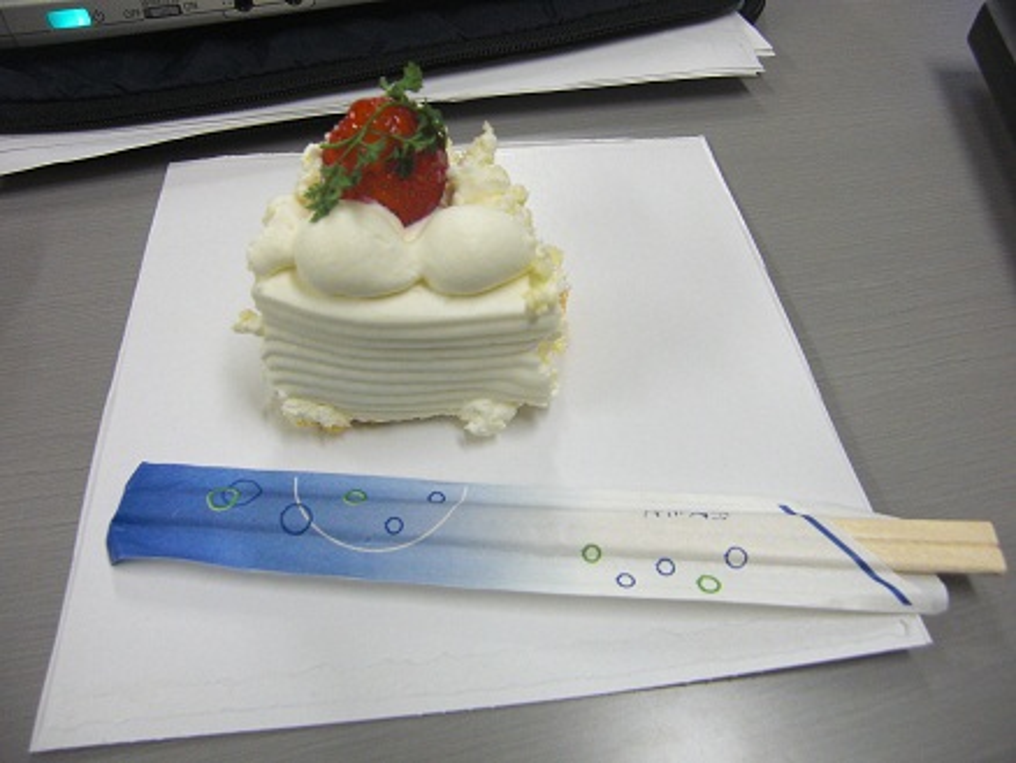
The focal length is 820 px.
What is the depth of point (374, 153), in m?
0.181
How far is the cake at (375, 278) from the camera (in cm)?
21.4
